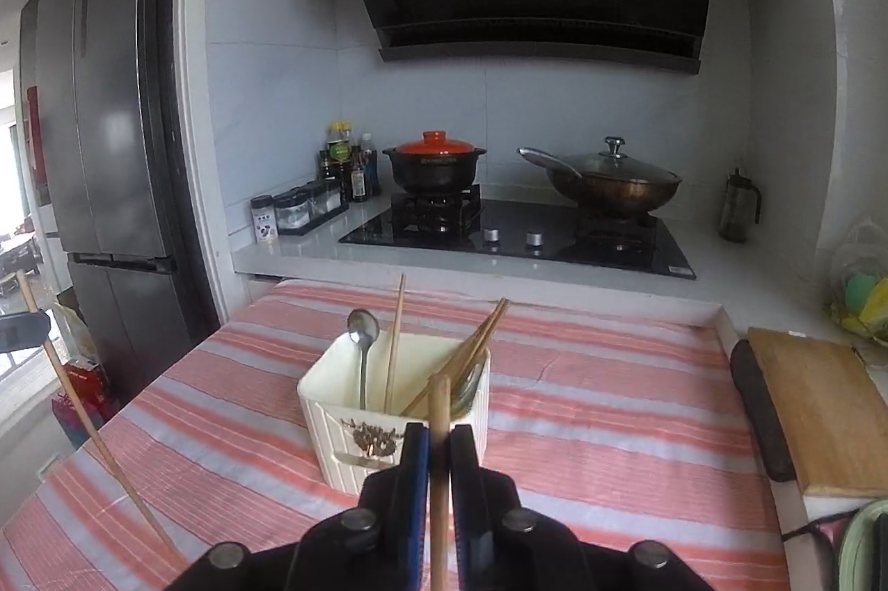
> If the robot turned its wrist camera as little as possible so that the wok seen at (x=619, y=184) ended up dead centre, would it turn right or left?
right
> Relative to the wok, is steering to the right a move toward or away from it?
toward
